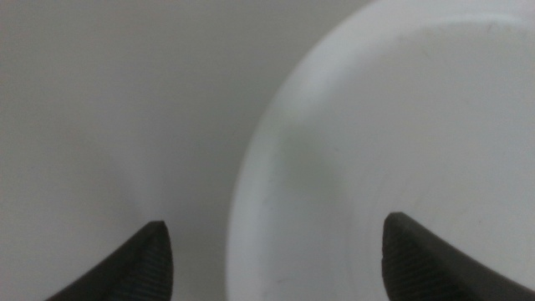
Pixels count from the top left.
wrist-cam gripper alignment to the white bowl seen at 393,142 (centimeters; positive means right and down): [+5.0, -1.7]
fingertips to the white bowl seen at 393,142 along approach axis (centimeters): 5.2
